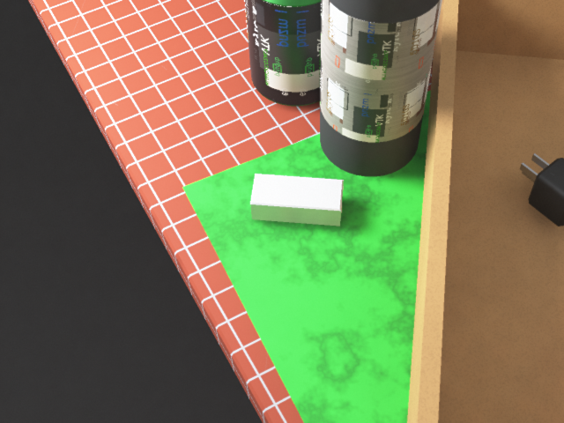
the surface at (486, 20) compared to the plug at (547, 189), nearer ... the plug at (547, 189)
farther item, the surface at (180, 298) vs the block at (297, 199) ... the surface at (180, 298)
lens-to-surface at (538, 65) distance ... 67.2 centimetres
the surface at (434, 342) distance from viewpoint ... 45.5 centimetres
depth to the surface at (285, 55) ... 61.1 centimetres
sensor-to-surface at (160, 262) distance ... 141.7 centimetres
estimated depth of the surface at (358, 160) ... 60.3 centimetres
